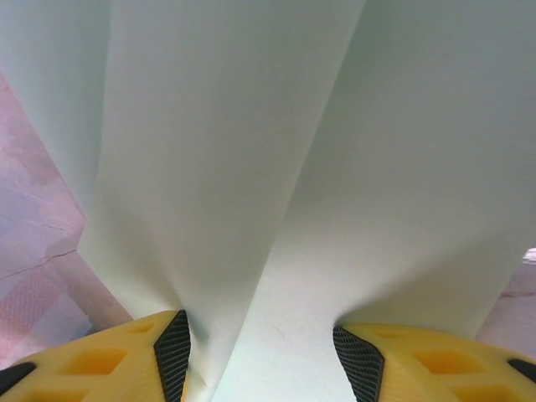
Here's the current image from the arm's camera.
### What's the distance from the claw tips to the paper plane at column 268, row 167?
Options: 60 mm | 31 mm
60 mm

